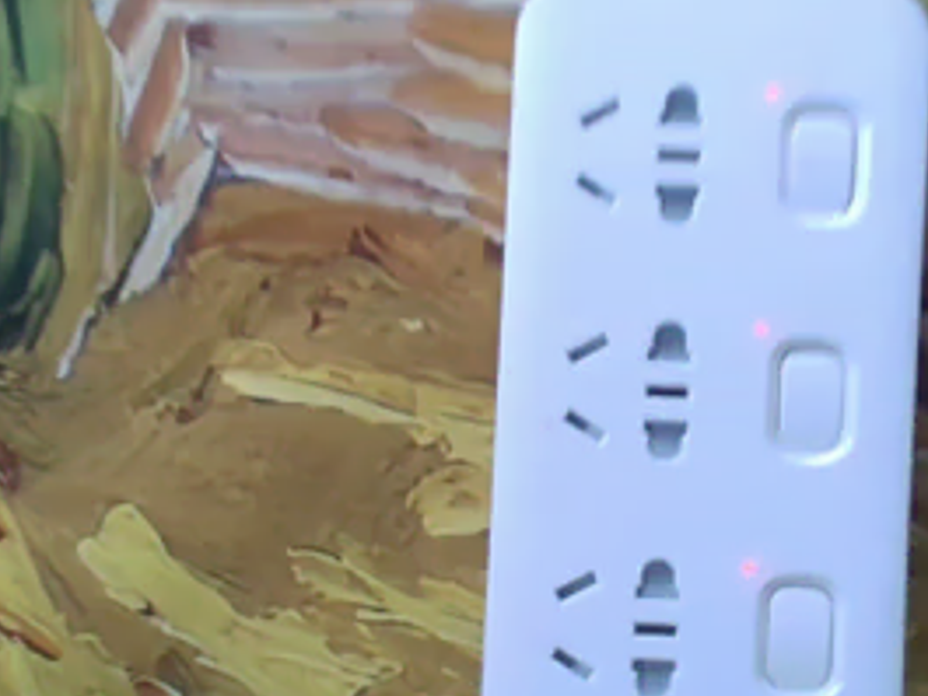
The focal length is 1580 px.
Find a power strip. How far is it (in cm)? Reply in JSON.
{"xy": [719, 414], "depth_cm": 27.7}
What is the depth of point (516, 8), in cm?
30.7
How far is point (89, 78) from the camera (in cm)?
30.8
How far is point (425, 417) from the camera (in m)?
0.305
